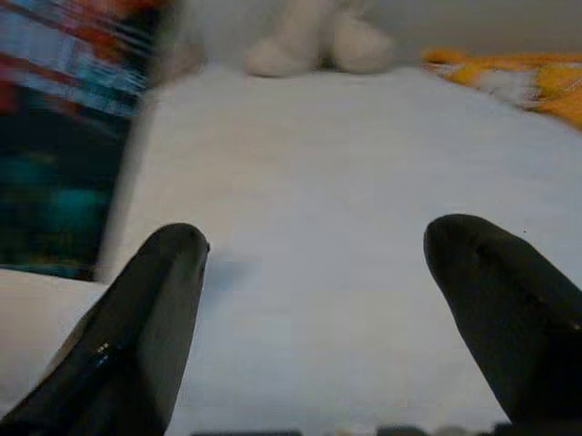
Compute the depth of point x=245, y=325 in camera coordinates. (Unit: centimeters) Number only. 26.9
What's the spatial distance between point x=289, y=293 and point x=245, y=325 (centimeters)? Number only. 4.3
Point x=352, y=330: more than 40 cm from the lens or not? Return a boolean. false
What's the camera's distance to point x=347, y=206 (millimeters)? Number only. 383
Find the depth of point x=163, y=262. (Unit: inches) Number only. 3.0
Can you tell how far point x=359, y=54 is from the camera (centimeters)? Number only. 84.3
